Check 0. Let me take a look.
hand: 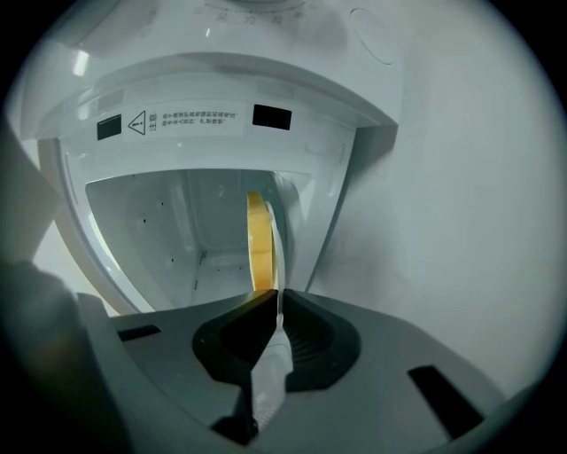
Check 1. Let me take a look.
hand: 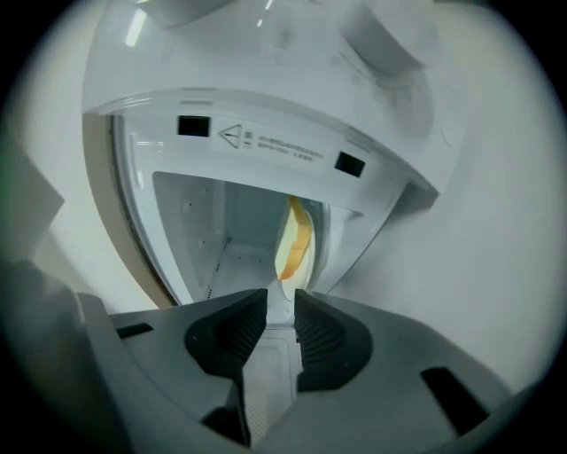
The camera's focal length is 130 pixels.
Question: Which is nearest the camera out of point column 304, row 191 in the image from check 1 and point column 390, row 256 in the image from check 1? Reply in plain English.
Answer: Going with point column 304, row 191 in the image from check 1.

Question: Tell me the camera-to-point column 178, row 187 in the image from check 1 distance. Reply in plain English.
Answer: It's about 0.115 metres away.

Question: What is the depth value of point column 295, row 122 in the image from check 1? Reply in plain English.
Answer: About 0.067 metres.

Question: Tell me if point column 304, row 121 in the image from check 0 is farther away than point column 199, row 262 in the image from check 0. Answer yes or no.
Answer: no

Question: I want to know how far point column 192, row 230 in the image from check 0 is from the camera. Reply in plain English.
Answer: That's 0.342 metres.

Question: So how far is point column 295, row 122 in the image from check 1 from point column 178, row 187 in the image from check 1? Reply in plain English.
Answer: The distance is about 0.128 metres.

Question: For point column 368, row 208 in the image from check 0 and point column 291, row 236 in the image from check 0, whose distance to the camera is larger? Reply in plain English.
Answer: That would be point column 291, row 236 in the image from check 0.

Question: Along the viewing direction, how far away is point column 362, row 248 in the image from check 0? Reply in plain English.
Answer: Roughly 0.112 metres from the viewpoint.

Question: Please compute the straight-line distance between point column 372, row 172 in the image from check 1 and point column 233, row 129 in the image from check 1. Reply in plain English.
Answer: Roughly 0.101 metres in a straight line.

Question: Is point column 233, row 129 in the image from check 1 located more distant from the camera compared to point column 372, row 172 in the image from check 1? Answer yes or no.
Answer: no

